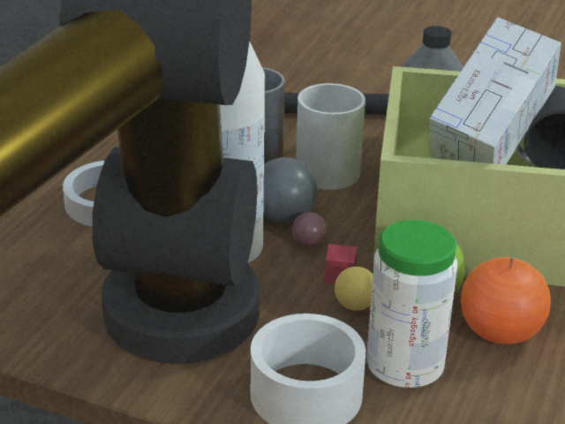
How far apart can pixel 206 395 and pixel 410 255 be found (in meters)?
0.21

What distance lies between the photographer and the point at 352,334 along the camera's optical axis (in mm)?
896

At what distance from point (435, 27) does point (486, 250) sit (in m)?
0.29

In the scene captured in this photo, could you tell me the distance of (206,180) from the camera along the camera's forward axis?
0.87m

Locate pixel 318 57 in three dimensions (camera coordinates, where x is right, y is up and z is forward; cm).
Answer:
(4.8, 20.5, 145.7)

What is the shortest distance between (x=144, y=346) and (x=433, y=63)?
464 mm

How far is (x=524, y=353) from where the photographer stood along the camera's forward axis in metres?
0.95

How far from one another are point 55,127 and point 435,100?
0.54 metres

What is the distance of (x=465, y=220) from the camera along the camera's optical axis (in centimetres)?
101.4

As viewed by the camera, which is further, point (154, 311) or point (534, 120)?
point (534, 120)

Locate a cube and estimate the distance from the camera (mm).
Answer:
(338, 261), 1020 mm

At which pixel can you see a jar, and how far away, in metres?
(411, 303), 0.859 metres

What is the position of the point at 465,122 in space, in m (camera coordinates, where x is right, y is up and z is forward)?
(0.165, 0.081, 0.984)

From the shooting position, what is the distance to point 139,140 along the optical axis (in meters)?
0.83

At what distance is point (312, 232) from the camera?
1.06m

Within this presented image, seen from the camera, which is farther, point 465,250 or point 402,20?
point 402,20

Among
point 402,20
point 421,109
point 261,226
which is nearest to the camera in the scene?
point 261,226

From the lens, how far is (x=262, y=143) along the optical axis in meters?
1.01

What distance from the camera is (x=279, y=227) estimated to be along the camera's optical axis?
1113 millimetres
